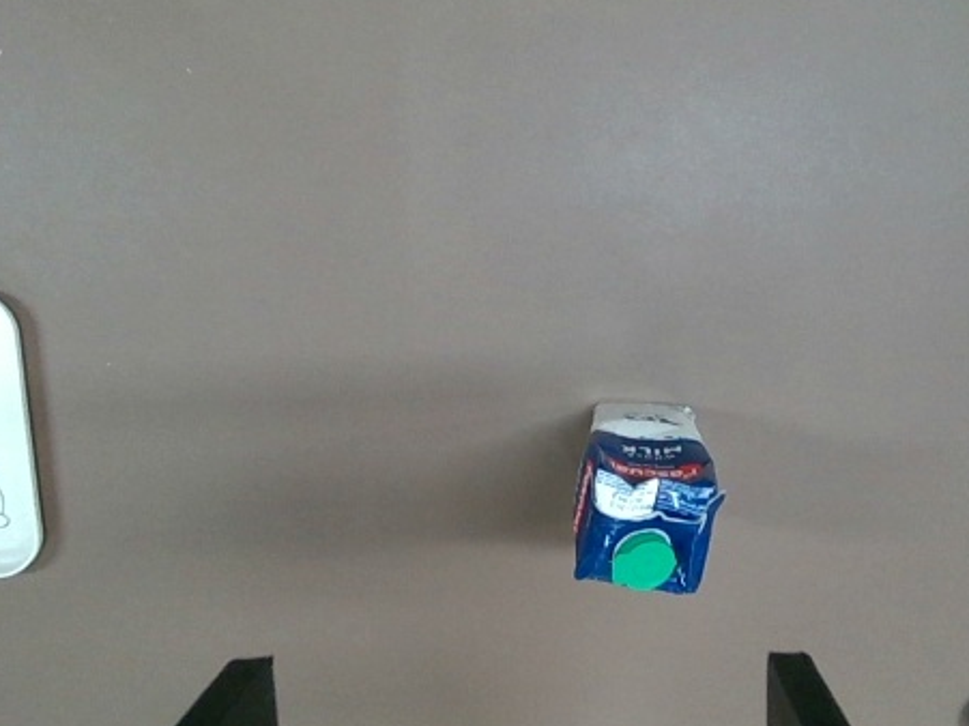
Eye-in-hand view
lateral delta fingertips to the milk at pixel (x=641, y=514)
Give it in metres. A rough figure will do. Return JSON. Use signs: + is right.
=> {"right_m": 0.05}
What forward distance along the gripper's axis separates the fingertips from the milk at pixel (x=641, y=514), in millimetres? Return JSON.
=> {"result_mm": 260}
